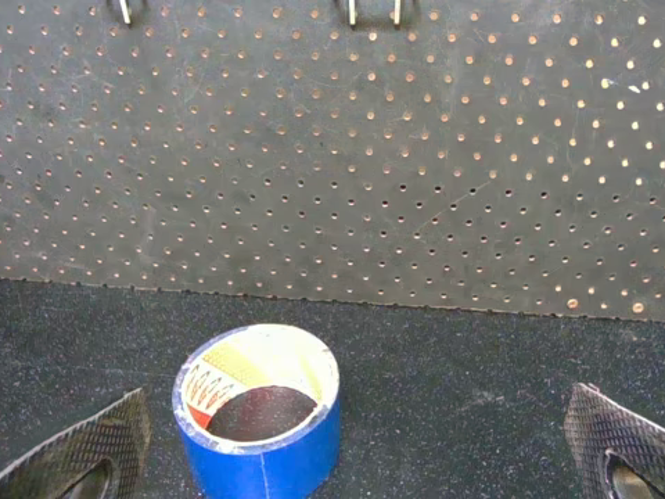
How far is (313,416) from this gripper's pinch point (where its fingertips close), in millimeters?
136

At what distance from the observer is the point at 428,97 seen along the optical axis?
1.003 ft

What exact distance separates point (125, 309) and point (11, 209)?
135 mm

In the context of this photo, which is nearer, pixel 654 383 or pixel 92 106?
pixel 654 383

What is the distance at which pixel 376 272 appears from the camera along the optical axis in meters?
0.371

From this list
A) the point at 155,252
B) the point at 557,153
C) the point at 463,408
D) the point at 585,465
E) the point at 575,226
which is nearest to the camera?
the point at 585,465

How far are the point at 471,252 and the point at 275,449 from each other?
0.706 ft

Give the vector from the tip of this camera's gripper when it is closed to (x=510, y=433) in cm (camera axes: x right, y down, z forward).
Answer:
(10.2, 8.0, 16.9)

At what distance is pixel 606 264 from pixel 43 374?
0.418 meters

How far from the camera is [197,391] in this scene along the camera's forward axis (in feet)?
0.841

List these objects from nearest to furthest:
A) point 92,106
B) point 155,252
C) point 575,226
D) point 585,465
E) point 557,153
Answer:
point 585,465, point 557,153, point 575,226, point 92,106, point 155,252

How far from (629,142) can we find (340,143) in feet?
0.652

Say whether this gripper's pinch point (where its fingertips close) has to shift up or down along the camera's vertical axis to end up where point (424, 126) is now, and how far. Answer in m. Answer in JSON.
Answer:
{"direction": "up", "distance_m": 0.117}

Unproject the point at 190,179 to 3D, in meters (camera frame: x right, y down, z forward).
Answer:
(-0.111, -0.055, 0.364)

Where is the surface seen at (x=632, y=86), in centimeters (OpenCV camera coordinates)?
(19.3, -10.5, 28.0)

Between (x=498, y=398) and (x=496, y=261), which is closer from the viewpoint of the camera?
(x=498, y=398)

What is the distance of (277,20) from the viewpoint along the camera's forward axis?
0.989 ft

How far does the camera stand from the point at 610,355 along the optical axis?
321 millimetres

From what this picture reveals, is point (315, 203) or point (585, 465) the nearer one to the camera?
point (585, 465)

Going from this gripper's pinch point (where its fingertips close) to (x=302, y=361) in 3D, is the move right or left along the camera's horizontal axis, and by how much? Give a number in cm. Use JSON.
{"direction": "left", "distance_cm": 2.4}

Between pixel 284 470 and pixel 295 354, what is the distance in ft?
0.252

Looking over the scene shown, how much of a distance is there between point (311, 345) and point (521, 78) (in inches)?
8.58

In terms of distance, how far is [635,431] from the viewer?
7.3 centimetres

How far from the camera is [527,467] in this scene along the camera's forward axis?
24.7 centimetres

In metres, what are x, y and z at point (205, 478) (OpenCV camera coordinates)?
(-0.063, 0.115, 0.230)

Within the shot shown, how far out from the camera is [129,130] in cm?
35.6

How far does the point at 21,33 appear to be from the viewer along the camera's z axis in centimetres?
33.9
